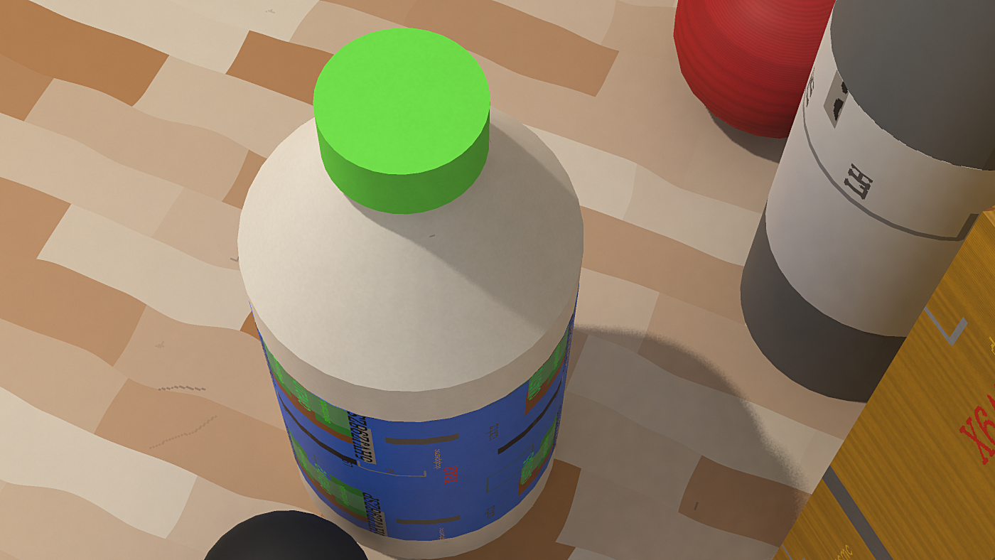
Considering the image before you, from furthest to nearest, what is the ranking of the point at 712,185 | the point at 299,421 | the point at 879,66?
the point at 712,185
the point at 299,421
the point at 879,66

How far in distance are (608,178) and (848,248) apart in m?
0.105

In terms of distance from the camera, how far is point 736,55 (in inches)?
15.38

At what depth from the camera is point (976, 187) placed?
0.969 feet

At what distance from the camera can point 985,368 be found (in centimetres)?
23.3

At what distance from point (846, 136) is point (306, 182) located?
0.370ft

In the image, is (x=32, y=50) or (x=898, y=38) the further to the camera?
(x=32, y=50)

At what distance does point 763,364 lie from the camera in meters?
0.396

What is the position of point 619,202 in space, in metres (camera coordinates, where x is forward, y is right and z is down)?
(0.419, 0.034, -0.022)

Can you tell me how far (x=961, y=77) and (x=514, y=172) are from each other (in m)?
0.083

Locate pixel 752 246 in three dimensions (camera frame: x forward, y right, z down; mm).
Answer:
(393, 67, -9)

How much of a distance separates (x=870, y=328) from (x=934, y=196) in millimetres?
61

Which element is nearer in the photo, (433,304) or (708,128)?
(433,304)

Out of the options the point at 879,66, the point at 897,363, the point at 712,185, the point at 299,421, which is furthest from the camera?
the point at 712,185

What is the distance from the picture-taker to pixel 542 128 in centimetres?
43.0

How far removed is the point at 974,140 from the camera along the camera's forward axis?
0.926 feet

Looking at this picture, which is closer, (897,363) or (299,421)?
(897,363)

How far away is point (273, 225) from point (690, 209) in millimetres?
169

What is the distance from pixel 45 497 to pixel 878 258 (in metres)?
0.212

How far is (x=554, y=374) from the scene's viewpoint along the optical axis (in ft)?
1.022

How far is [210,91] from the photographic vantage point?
0.434m

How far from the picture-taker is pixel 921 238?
31.6 cm

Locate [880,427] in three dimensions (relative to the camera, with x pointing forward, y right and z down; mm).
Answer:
(277, 71, 27)
